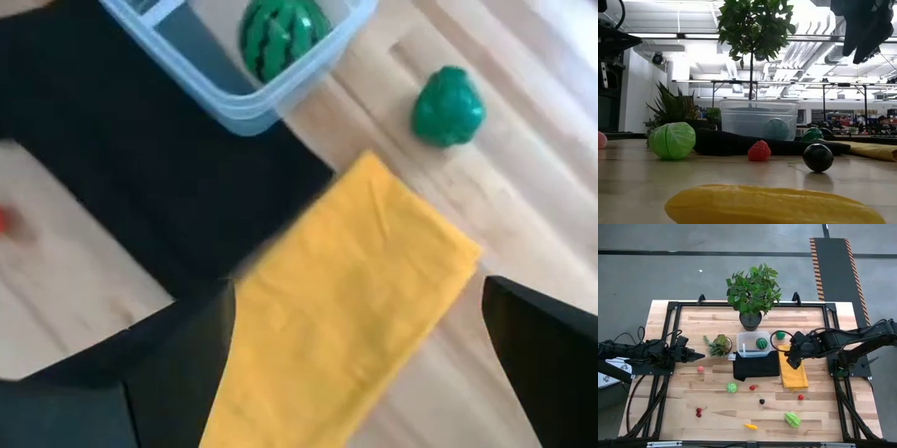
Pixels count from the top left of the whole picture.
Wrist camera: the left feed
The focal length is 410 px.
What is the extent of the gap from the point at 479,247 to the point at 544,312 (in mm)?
220

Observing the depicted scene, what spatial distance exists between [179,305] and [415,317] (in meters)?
0.220

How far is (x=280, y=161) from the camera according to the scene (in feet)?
0.951

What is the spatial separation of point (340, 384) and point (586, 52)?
322 millimetres

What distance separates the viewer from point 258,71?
0.260m

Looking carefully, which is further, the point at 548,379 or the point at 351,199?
the point at 351,199

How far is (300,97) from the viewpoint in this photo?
0.972 feet

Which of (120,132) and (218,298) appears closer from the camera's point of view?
(218,298)

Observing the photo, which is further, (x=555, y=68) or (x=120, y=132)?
(x=555, y=68)

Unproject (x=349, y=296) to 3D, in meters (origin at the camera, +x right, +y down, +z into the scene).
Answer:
(0.036, 0.052, 0.284)

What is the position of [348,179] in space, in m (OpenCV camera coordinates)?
(0.035, -0.031, 0.278)

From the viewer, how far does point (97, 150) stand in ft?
0.922

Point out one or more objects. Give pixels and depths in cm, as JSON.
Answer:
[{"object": "dark green striped ball", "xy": [282, 35], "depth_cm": 24.4}]

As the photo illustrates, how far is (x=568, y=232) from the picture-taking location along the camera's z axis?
0.289m

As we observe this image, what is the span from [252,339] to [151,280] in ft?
0.276

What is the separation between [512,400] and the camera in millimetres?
274

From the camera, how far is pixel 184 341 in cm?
7.8

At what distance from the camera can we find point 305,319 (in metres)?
0.282
